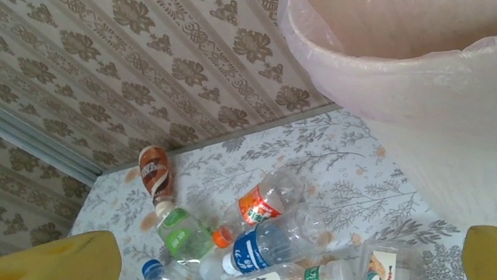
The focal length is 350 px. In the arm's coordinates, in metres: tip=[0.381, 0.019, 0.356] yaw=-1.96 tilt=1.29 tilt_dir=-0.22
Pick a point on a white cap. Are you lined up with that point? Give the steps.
White cap: pixel (229, 267)
Going straight down, the gripper lands: below the picture
Offset right in the picture ≈ -0.270 m
Offset up in the picture ≈ 0.158 m
Picture right, in the arm's axes = (cos(yaw), sin(yaw)) = (cos(-1.96), sin(-1.96)) = (-0.379, -0.925)
Picture up, in the arm's axes = (-sin(yaw), cos(yaw)) = (0.925, -0.379)
Move = offset right × picture right + offset up × picture up = -0.270 × (-0.379, -0.925) + 0.158 × (0.925, -0.379) = (0.248, 0.190) m
Target = tip + move = (0.381, 0.019) + (0.248, 0.190) = (0.629, 0.209) m
Length of the move = √(0.248² + 0.190²) = 0.312 m
Lined up (within 0.02 m)? 0.312 ≥ 0.02, so no
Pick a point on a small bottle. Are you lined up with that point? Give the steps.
Small bottle: pixel (279, 192)
Going straight down, the gripper lands: below the picture
Offset right in the picture ≈ -0.177 m
Offset up in the picture ≈ 0.240 m
Picture right, in the arm's axes = (cos(yaw), sin(yaw)) = (cos(-1.96), sin(-1.96)) = (-0.379, -0.925)
Picture up, in the arm's axes = (-sin(yaw), cos(yaw)) = (0.925, -0.379)
Move = offset right × picture right + offset up × picture up = -0.177 × (-0.379, -0.925) + 0.240 × (0.925, -0.379) = (0.289, 0.073) m
Target = tip + move = (0.381, 0.019) + (0.289, 0.073) = (0.670, 0.092) m
Length of the move = √(0.289² + 0.073²) = 0.298 m
Lined up (within 0.02 m)? 0.298 ≥ 0.02, so no
